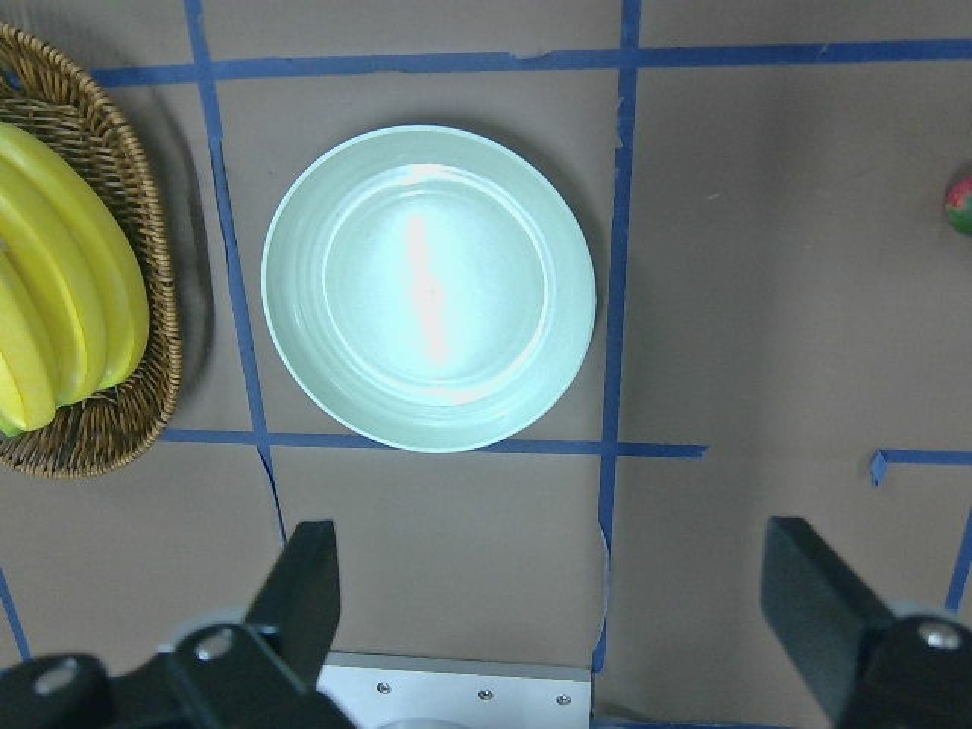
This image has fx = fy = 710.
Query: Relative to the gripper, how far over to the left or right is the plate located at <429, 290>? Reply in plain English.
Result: Measured left/right from the fingertips, the plate located at <429, 290> sits 5.9 cm left.
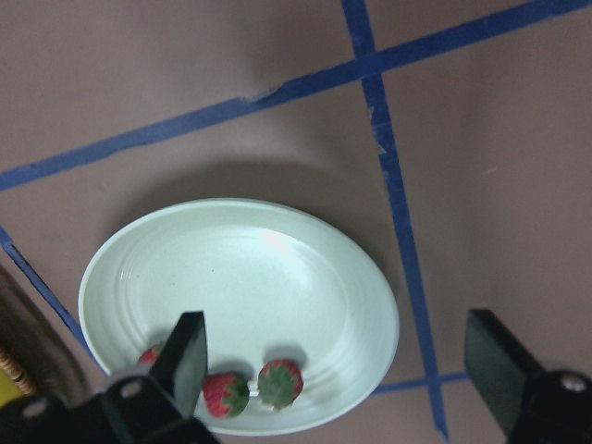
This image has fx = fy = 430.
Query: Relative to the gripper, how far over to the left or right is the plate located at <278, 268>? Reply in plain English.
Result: Measured left/right from the fingertips, the plate located at <278, 268> sits 2.8 cm left.
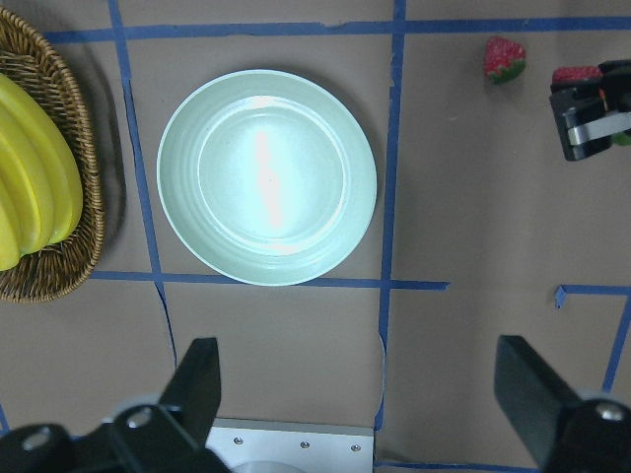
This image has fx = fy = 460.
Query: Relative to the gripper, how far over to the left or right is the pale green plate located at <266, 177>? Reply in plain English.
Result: Measured left/right from the fingertips, the pale green plate located at <266, 177> sits 6.9 cm left.
